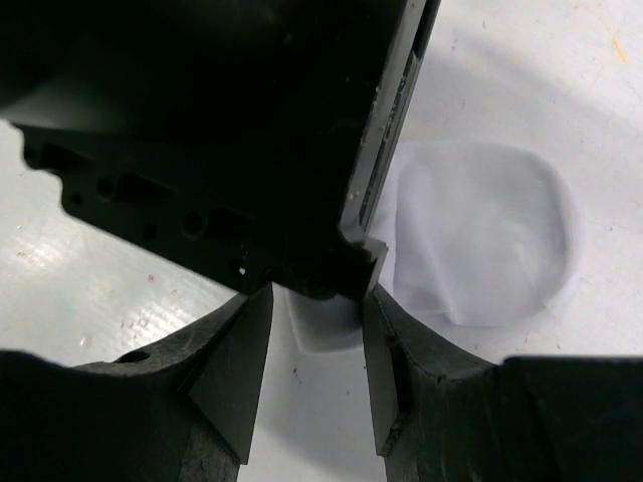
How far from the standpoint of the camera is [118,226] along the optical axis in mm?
79

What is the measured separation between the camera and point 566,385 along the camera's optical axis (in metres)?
0.03

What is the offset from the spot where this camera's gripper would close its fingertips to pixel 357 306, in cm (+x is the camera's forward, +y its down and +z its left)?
(0.0, 0.7, -1.6)

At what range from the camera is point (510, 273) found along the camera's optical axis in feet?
0.59

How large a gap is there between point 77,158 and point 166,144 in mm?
28

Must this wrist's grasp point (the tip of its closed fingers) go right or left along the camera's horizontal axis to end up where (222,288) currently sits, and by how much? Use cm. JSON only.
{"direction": "left", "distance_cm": 4.1}

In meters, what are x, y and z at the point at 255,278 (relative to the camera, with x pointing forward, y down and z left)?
(0.070, 0.007, 0.013)

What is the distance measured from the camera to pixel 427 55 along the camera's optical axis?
0.19 metres

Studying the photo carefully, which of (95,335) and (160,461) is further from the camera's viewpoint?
(95,335)

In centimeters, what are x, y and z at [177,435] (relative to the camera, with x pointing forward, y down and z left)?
(6.1, 3.1, 2.4)

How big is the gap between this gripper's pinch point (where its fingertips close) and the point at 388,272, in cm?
4.1

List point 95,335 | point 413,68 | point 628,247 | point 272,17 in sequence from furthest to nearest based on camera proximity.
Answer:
1. point 628,247
2. point 95,335
3. point 413,68
4. point 272,17

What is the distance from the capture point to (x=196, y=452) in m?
0.07

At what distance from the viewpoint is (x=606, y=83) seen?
7.67 inches

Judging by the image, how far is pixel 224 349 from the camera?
0.282 ft

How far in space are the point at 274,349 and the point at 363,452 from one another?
58mm

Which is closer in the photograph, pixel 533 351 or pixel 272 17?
pixel 272 17

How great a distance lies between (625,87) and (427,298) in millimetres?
147

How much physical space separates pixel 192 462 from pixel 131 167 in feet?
0.18

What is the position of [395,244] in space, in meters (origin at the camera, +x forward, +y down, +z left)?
(0.178, 0.002, -0.029)

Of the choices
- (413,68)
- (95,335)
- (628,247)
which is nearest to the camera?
(413,68)

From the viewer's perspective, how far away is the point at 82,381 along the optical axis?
42mm

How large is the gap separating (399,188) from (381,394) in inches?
4.28

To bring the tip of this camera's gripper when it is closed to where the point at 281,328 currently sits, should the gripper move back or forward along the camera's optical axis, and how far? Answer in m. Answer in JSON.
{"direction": "forward", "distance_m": 0.023}

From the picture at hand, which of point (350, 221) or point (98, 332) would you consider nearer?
point (350, 221)

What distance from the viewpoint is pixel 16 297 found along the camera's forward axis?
6.54 inches

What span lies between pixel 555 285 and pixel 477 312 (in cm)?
4.0
